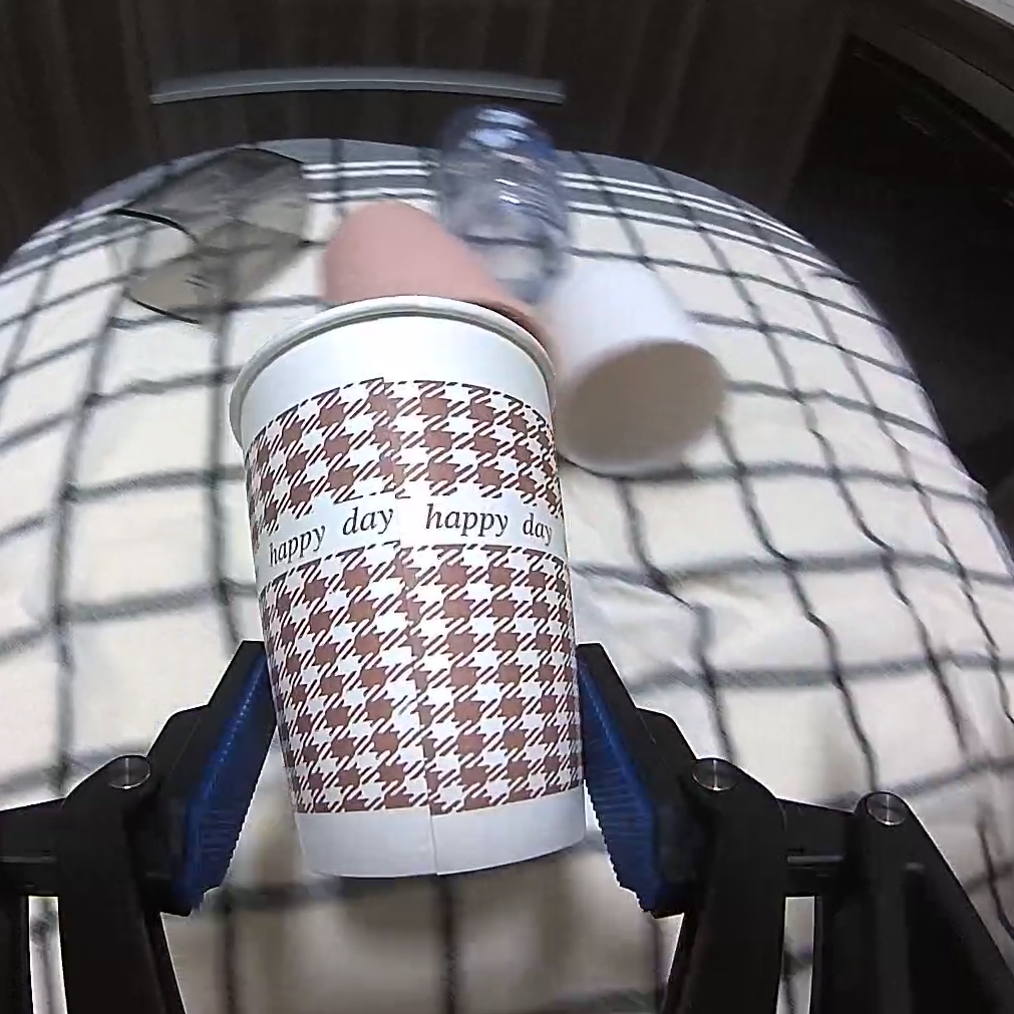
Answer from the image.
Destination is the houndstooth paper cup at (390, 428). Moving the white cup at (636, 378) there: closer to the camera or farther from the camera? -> Closer
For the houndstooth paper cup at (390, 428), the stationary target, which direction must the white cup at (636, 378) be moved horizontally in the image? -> Left
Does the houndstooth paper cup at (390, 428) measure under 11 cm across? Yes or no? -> Yes
